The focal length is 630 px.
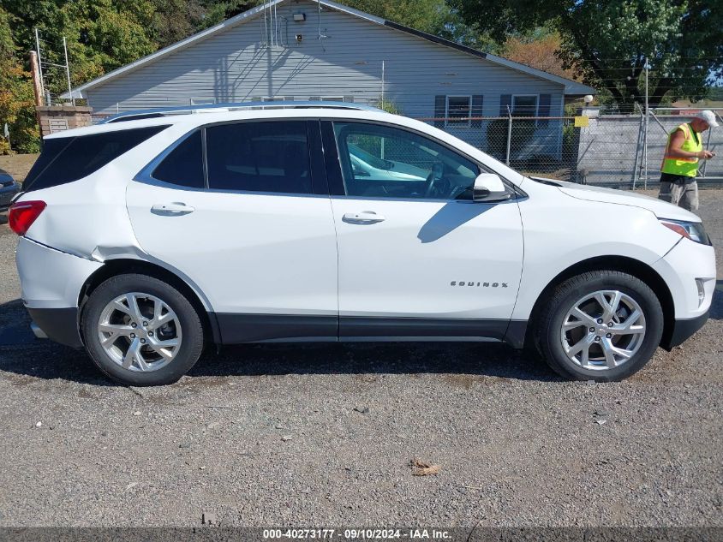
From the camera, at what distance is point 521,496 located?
3028mm

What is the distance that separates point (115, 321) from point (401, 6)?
47.1 m

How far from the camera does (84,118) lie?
45.0ft

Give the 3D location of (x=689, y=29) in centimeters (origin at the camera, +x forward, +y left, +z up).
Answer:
(2126, -1099, 810)

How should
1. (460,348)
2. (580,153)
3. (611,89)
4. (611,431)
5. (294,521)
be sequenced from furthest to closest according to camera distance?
(611,89) > (580,153) > (460,348) > (611,431) > (294,521)

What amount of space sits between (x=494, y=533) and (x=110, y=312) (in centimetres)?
277

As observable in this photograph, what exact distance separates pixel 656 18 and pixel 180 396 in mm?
20037

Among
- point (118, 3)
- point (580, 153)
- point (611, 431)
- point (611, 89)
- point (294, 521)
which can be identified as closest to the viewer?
point (294, 521)

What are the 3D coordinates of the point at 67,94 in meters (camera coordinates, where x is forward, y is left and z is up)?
(23.56, 10.94, 6.56)

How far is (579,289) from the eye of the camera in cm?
408

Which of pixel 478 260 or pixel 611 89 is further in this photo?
pixel 611 89

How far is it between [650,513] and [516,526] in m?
0.63

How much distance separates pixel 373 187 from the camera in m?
4.17

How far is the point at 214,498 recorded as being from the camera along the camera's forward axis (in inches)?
120

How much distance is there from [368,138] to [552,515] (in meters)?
2.59

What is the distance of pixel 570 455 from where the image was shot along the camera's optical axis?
336cm

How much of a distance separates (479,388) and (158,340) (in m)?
2.15

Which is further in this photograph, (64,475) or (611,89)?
(611,89)

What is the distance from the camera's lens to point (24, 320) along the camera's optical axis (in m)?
5.71

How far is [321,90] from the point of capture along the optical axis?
2397 cm

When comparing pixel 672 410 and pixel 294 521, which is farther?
pixel 672 410

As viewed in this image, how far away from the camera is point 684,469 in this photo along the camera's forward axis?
10.6 ft

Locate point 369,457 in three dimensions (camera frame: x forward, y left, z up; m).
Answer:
(3.38, -0.04, -1.00)
